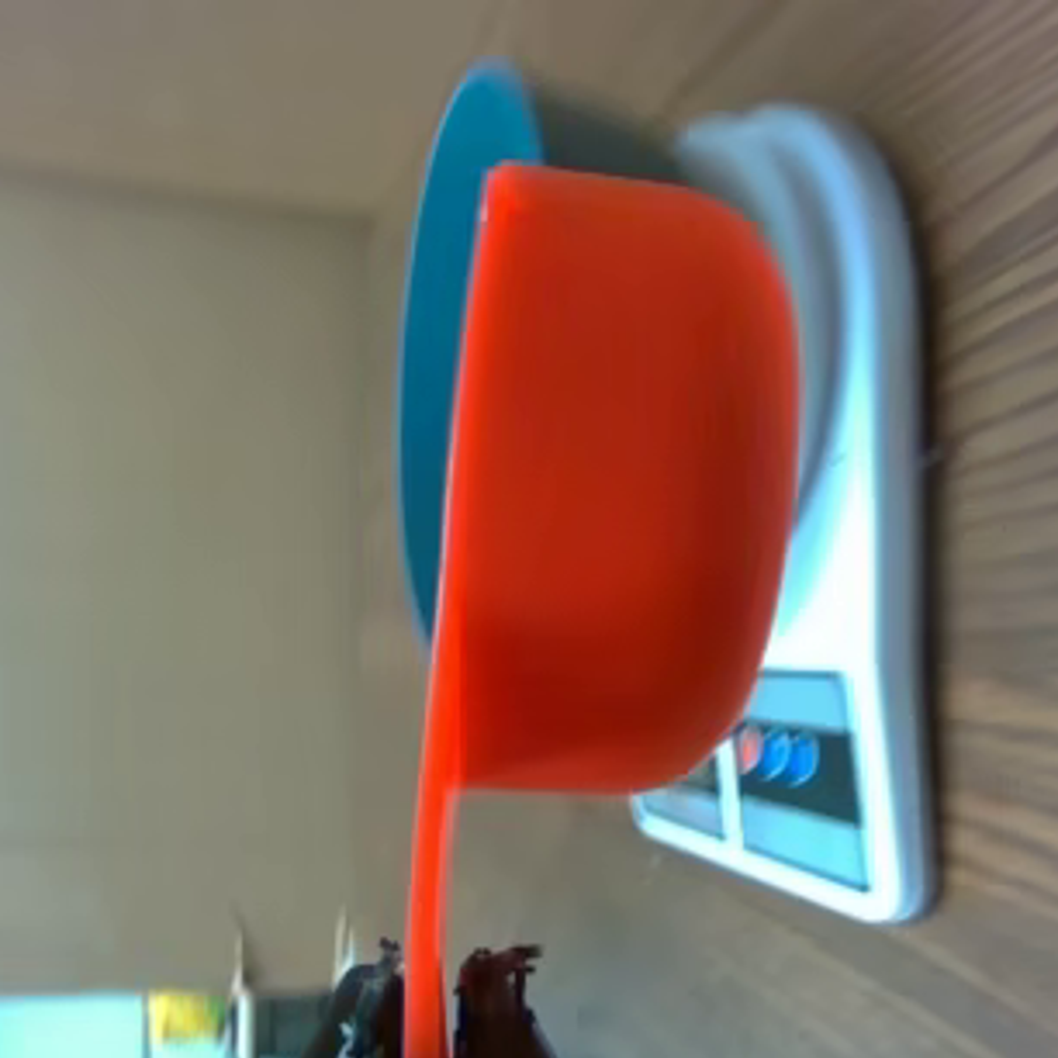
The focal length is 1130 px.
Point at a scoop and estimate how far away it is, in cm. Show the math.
Location: (624, 413)
Edges: (435, 663), (744, 694)
Size in the image = sqrt((744 - 435)^2 + (694 - 663)^2) = 311 px
Physical size ≈ 2.7 cm
Distance from the camera = focal length * physical size / size in the image = 1130 * 2.7 / 311 = 9.8 cm
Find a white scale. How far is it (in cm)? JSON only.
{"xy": [800, 807], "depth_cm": 29.8}
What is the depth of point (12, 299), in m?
1.01
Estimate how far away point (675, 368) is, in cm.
9.3
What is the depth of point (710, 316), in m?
0.10
